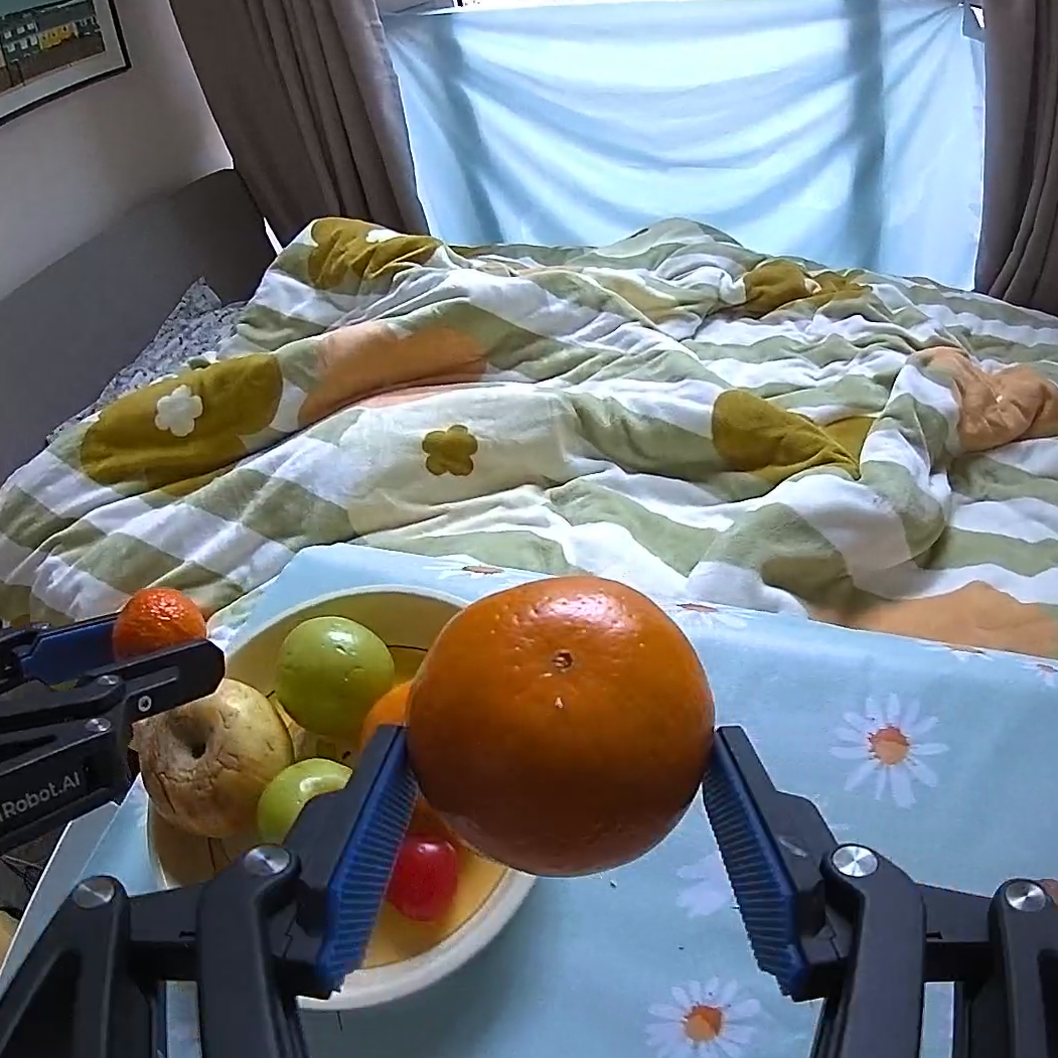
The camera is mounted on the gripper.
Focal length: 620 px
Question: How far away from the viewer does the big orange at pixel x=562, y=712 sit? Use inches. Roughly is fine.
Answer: 4 in

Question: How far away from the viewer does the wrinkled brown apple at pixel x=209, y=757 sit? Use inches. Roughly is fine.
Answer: 9 in

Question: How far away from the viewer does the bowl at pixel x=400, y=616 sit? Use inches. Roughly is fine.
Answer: 12 in

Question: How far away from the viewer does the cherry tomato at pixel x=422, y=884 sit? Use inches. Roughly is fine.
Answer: 8 in

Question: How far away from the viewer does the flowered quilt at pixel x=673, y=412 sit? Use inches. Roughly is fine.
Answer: 26 in

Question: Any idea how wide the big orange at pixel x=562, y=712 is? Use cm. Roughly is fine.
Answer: 5 cm

